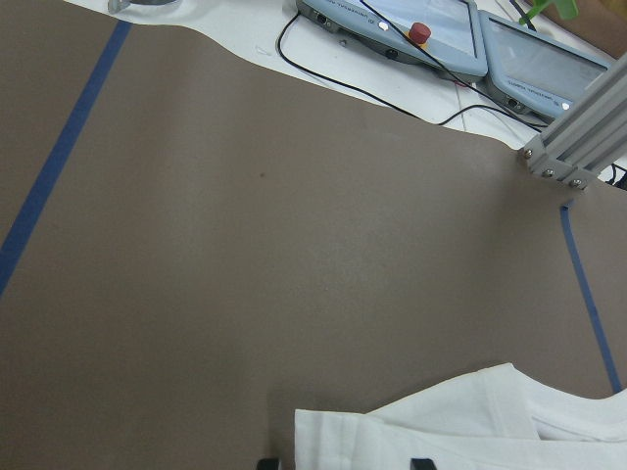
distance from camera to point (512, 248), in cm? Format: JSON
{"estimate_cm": 36.7}
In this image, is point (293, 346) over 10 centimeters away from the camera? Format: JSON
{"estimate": true}
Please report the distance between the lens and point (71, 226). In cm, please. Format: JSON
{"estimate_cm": 24.8}
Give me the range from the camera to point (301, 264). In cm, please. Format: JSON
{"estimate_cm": 28.8}
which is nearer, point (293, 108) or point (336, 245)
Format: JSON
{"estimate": "point (336, 245)"}
